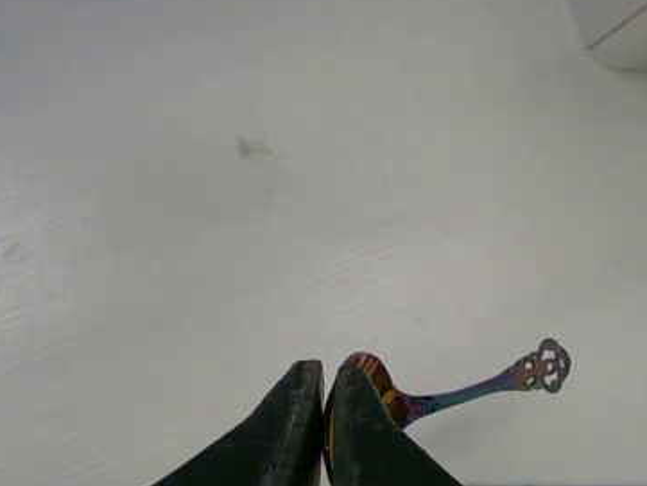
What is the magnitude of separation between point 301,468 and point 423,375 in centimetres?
29.1

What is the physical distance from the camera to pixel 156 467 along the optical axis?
0.34m

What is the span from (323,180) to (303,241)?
3.8 cm

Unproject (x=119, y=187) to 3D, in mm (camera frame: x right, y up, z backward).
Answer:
(-104, 28, -368)

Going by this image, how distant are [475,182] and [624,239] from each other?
11.4 centimetres

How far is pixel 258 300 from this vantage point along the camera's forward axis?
376mm

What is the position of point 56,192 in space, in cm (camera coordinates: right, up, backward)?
(-13.3, 2.4, -35.8)

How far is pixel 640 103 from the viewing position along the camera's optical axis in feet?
1.59

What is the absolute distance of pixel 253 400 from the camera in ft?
1.19

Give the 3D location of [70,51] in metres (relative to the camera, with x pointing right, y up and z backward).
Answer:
(-0.130, 0.098, -0.376)

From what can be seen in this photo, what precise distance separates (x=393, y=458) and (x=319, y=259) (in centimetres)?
30.2

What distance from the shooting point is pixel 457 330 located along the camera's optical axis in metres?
0.41

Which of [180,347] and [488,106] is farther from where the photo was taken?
[488,106]

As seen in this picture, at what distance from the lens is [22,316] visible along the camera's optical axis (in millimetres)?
340

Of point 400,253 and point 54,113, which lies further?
point 400,253

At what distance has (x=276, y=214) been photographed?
0.39 metres

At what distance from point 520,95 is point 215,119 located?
0.20m

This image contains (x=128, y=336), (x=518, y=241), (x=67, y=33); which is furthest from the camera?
(x=518, y=241)

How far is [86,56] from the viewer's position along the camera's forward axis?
378 millimetres

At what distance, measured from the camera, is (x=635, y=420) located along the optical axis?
430 millimetres

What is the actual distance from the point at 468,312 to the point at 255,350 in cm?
13.0

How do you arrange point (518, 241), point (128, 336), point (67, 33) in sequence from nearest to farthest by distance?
point (128, 336), point (67, 33), point (518, 241)

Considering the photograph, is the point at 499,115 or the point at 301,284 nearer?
the point at 301,284
